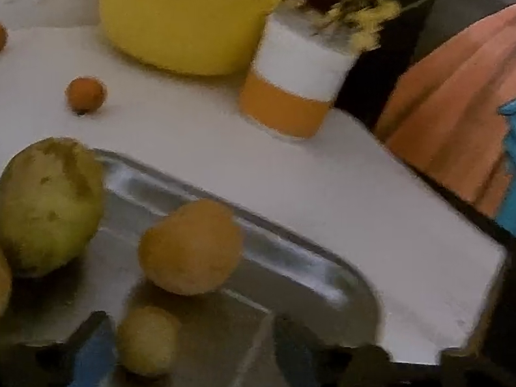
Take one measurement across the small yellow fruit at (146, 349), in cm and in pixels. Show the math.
Real span: about 2.8 cm
Endpoints: (144, 378), (150, 305)
Span in pixels = sqrt((150 - 144)^2 + (378 - 305)^2) = 73 px
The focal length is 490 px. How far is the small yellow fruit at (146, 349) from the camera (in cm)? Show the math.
Depth = focal length * real span / span in pixels = 490 * 2.8 / 73 = 18.8 cm
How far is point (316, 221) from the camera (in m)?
0.33
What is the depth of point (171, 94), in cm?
42.5
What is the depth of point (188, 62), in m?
0.43
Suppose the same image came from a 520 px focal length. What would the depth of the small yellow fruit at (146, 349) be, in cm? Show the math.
Depth = focal length * real span / span in pixels = 520 * 2.8 / 73 = 19.9 cm
